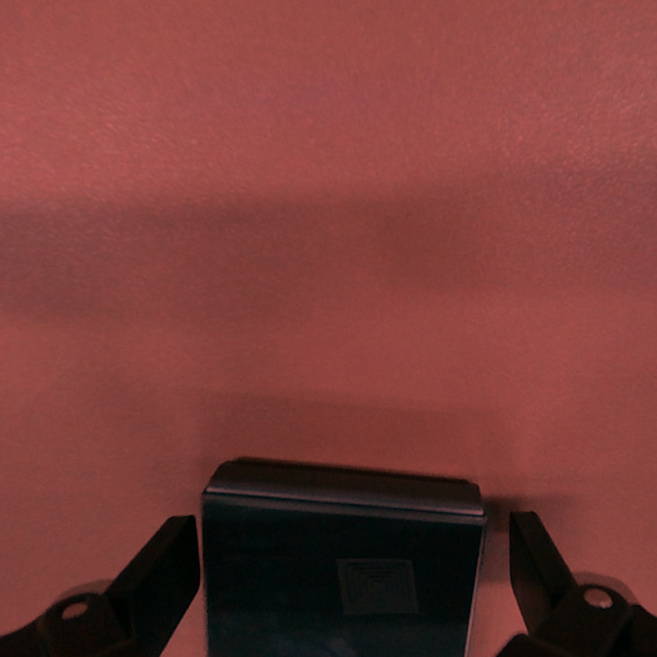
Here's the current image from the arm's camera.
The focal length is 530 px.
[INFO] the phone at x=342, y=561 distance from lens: 131 mm
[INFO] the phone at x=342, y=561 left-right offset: left: 1 mm
